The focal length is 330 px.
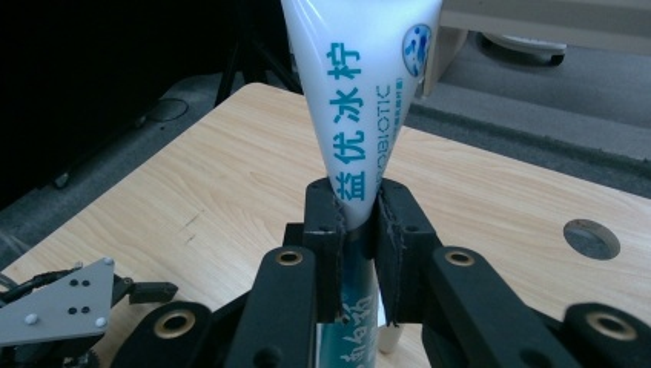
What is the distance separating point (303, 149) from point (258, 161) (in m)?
0.065

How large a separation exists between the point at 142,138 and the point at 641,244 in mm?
1735

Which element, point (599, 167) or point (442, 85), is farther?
point (442, 85)

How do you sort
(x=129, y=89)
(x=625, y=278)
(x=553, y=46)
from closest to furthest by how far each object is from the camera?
(x=625, y=278) → (x=129, y=89) → (x=553, y=46)

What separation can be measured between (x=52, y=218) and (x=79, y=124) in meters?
0.378

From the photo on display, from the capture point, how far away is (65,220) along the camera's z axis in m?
1.276

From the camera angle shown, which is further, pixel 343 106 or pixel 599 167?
pixel 599 167

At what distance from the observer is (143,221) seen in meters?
0.419

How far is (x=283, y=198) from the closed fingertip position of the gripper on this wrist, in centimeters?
31.5

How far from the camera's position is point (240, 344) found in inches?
1.92

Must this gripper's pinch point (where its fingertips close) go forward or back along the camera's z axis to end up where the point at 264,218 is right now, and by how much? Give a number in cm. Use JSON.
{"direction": "forward", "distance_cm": 29.1}

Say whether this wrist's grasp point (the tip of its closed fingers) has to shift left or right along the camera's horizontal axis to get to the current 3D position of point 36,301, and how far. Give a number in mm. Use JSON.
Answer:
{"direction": "left", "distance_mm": 186}

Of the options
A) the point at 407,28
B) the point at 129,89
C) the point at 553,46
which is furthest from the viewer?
the point at 553,46

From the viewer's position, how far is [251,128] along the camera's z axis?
524 millimetres

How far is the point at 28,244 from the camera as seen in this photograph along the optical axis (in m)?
1.210

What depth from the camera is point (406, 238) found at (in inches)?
2.94

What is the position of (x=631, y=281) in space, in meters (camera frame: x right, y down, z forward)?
(0.288, 0.092, 0.312)

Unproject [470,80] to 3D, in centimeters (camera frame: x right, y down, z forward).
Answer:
(69.8, -49.5, 159.3)

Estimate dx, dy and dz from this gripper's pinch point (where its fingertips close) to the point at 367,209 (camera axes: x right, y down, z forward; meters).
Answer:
(0.003, 0.000, -0.021)

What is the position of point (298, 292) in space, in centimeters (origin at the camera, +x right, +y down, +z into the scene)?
(-0.5, 2.0, 6.0)

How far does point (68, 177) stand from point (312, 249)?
1.735 m

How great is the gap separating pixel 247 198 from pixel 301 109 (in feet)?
0.634

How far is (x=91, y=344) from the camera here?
0.227 m

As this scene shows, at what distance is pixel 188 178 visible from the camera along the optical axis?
46.2 centimetres

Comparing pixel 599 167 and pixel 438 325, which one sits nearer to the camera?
pixel 438 325

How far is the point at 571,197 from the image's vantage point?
381 millimetres

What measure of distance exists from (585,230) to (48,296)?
18.78 inches
